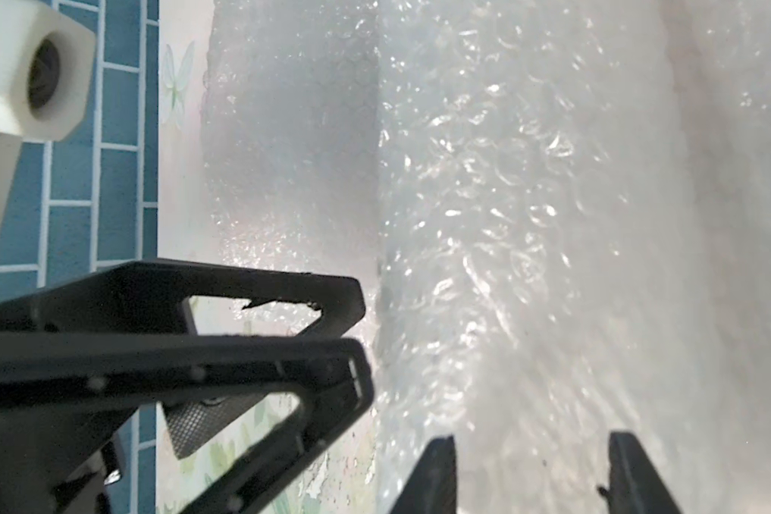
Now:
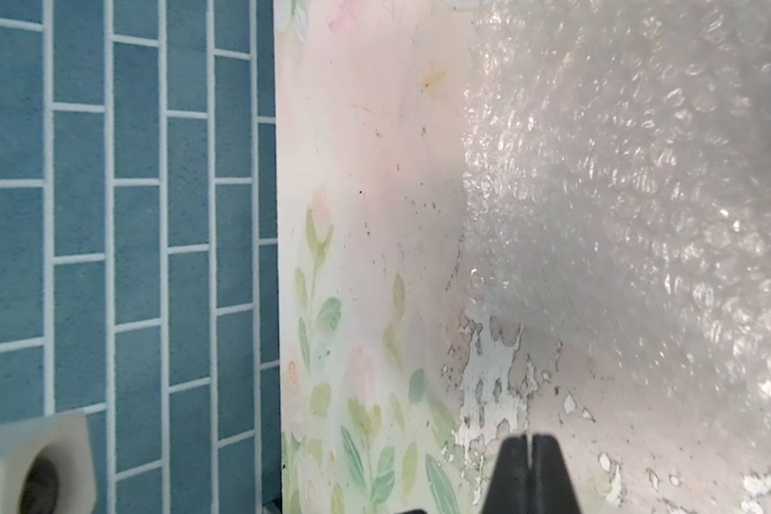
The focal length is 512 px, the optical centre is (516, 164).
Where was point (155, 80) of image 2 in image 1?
[37, 173]
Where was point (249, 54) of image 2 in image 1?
[135, 145]
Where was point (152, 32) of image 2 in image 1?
hidden
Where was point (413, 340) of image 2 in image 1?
hidden
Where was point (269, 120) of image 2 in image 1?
[154, 204]
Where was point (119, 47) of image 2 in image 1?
hidden
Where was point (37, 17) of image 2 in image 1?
out of view
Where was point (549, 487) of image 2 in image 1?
on the gripper
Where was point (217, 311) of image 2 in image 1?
hidden
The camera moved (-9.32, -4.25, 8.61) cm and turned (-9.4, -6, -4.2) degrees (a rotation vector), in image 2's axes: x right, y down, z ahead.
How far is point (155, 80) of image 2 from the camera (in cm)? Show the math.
Same point in image 1: (37, 173)
Lens distortion: small
Without the rotation = (37, 173) rotated by (9.4, 6, 4.2) degrees = (126, 60)
Disparity in x = 126 − 155 = -29 px
Pixels from centre = 126 − 516 = -390 px
Depth = (focal length × move right − pixels from centre × move ahead) / disparity = (512 × (-9.32) − (-390) × 8.61) / (-29) = (-4771.84 − (-3357.9)) / (-29) = -1413.94 / (-29) = 48.8 cm
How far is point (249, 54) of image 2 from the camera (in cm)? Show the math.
Same point in image 1: (135, 145)
Lens distortion: small
Without the rotation = (135, 145) rotated by (9.4, 6, 4.2) degrees = (210, 39)
Disparity in x = 210 − 249 = -39 px
Pixels from centre = 210 − 516 = -306 px
Depth = (focal length × move right − pixels from centre × move ahead) / disparity = (512 × (-9.32) − (-306) × 8.61) / (-39) = (-4771.84 − (-2634.66)) / (-39) = -2137.18 / (-39) = 54.8 cm
